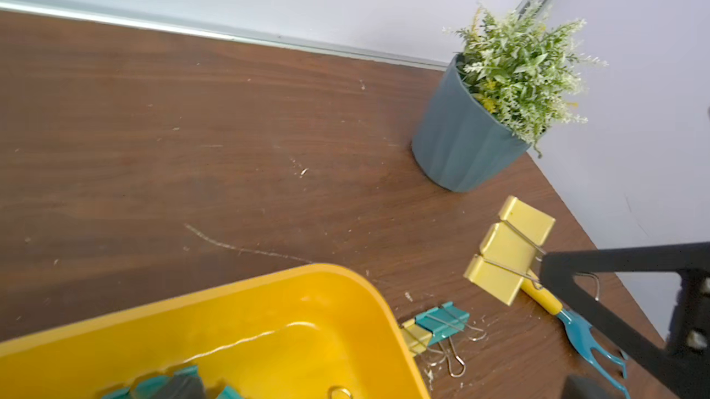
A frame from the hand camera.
Which side should I shove the yellow clip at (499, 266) from, right or left, so it slides out of the frame across the more distant side edge?
Answer:
right
Which direction, left or right, would a camera pan that heads away from the plant pot at (462, 147)?
Answer:
left
